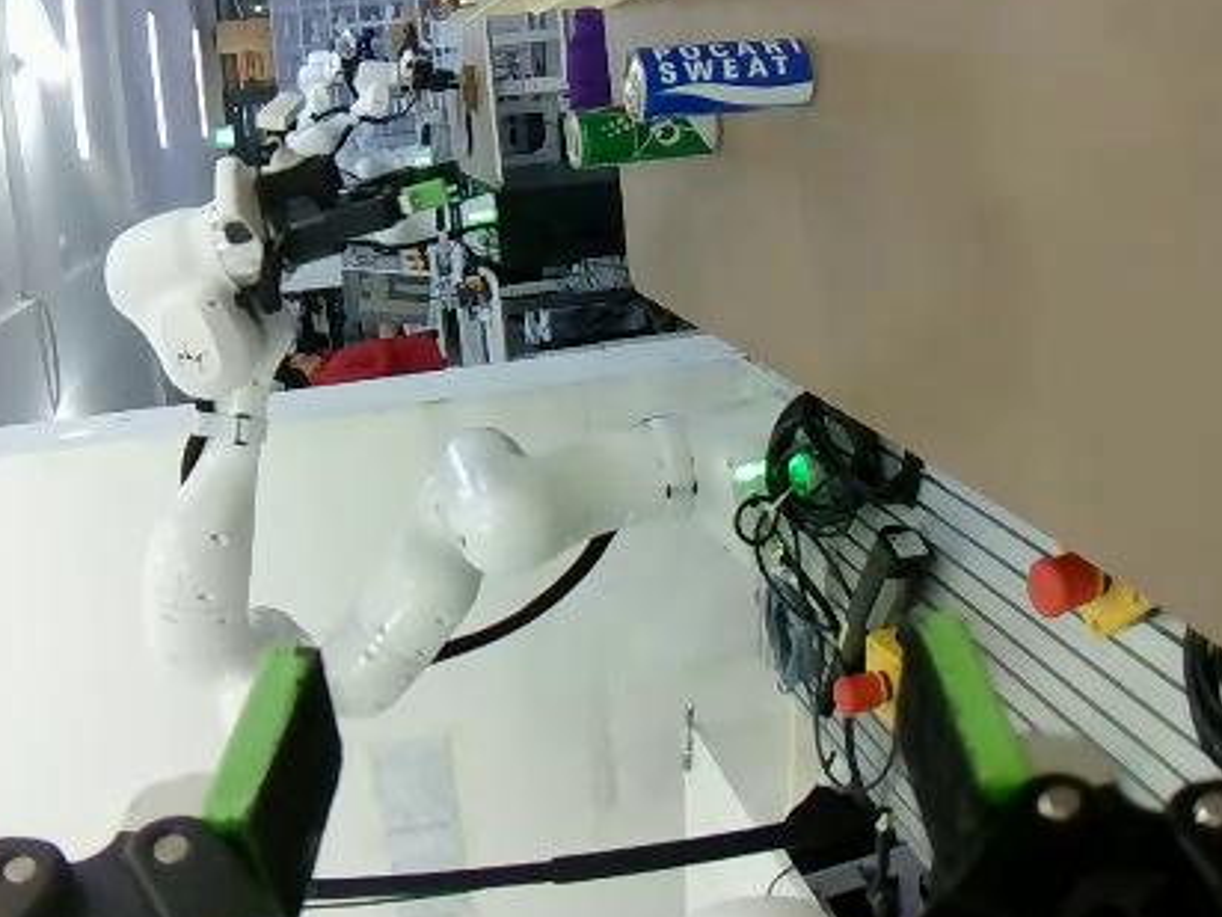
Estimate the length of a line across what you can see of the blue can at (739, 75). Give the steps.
Physical span: about 13.7 cm
Edges: (623, 85), (812, 70)
Apparent span = sqrt((812 - 623)^2 + (85 - 70)^2) = 190 px
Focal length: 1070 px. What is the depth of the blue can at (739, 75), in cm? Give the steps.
Depth = focal length * physical span / apparent span = 1070 * 13.7 / 190 = 77.2 cm
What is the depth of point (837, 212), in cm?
74.4
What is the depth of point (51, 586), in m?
1.94
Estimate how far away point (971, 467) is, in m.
0.61
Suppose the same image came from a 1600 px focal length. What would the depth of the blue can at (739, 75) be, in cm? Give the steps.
Depth = focal length * physical span / apparent span = 1600 * 13.7 / 190 = 115.4 cm
